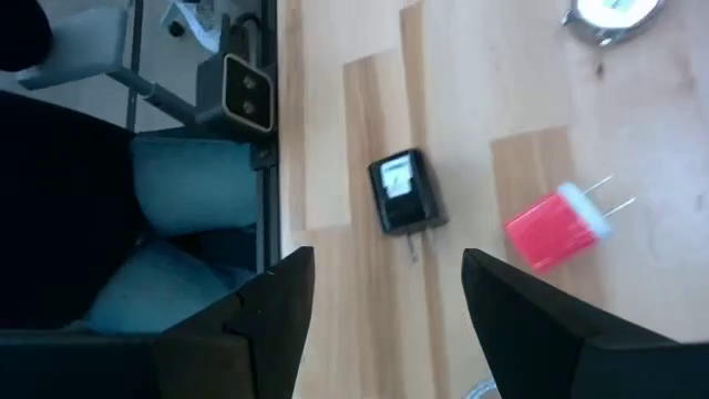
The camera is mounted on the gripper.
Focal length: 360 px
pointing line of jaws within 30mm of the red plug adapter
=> no
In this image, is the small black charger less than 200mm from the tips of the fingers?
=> yes
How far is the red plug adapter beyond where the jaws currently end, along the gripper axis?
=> 43mm
